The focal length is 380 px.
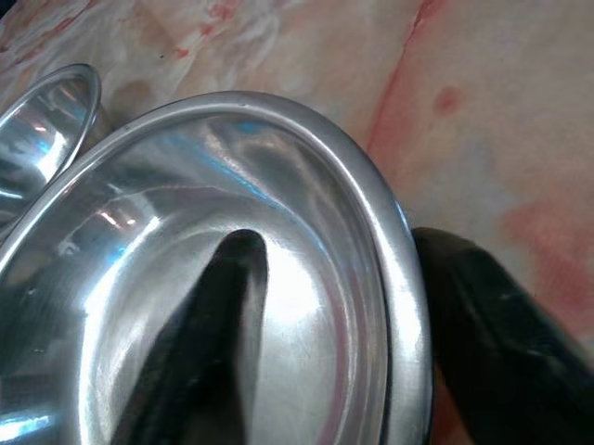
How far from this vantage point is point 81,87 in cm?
20.7

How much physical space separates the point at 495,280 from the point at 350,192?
0.037 m

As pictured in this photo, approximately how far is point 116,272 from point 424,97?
0.152 m

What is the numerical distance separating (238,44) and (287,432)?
208 millimetres

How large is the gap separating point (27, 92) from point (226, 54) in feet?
0.419

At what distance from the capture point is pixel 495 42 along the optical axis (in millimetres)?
142

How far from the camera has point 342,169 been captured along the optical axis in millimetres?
96

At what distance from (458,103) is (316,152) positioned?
0.219 feet

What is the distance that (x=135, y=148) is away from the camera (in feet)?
0.491

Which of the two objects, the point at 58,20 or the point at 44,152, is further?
the point at 58,20

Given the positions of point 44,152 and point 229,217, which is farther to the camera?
point 44,152

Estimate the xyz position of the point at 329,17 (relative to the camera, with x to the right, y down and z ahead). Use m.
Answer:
(0.017, -0.108, 0.198)

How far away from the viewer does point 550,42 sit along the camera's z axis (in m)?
0.131

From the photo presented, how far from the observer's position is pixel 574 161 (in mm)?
109

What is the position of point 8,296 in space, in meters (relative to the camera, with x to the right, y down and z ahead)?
(-0.116, 0.031, 0.149)

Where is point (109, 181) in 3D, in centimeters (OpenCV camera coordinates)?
(-8.0, -1.6, 15.8)

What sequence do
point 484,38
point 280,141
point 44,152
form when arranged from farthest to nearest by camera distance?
point 44,152
point 484,38
point 280,141

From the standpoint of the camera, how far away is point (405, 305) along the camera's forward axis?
7.3 cm

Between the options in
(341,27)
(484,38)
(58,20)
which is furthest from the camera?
(58,20)

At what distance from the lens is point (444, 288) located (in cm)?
7.7

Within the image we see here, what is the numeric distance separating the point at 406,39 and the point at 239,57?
0.330 ft

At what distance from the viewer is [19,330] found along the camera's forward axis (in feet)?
0.496

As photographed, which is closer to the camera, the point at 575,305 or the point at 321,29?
the point at 575,305
